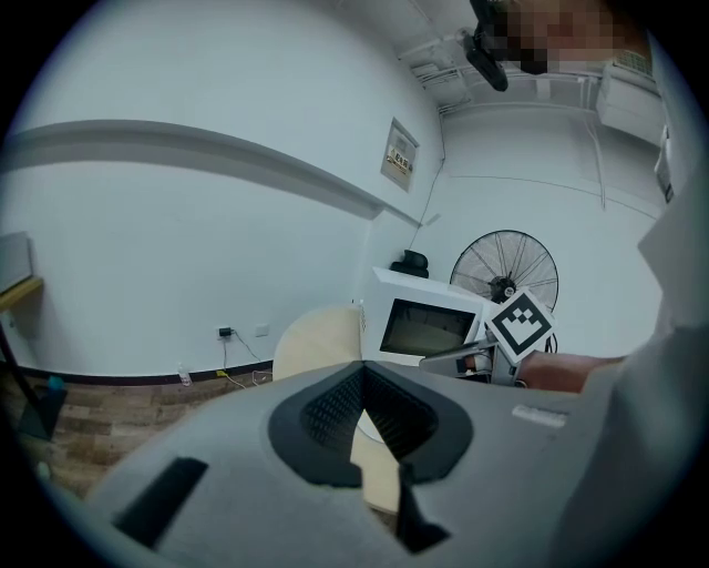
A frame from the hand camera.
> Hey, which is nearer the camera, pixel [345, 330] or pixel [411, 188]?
Pixel [345, 330].
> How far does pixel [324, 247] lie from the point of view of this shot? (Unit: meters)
1.24 meters.
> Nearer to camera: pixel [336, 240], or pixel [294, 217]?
Pixel [294, 217].
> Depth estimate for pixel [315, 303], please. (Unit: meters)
1.32 meters.
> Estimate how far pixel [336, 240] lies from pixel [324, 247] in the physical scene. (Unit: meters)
0.12 meters.
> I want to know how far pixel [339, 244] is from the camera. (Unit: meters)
1.32 meters.
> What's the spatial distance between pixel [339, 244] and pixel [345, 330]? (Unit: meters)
0.84 meters.
